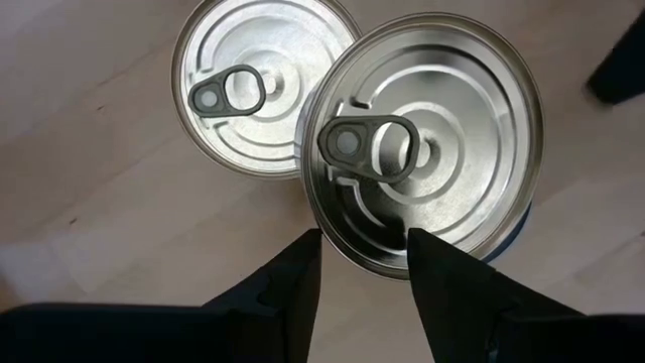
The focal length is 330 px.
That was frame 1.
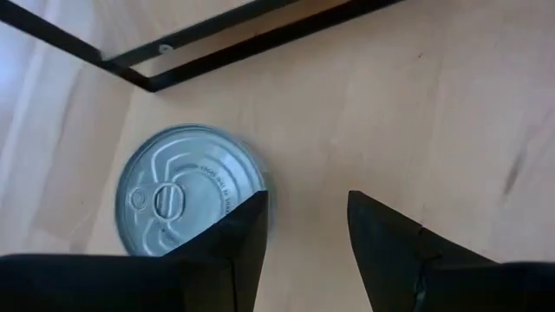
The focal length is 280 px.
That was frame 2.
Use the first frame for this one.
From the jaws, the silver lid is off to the right as seen in the photo.
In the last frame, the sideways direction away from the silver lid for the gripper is right.
